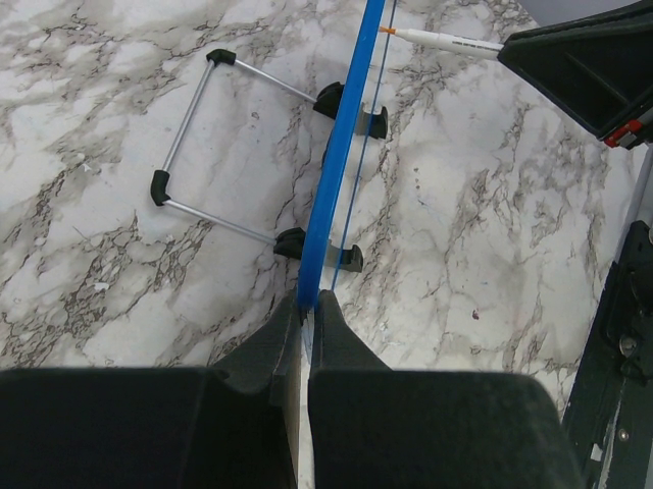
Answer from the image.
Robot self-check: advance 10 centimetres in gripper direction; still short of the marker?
yes
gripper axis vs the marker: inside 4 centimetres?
no
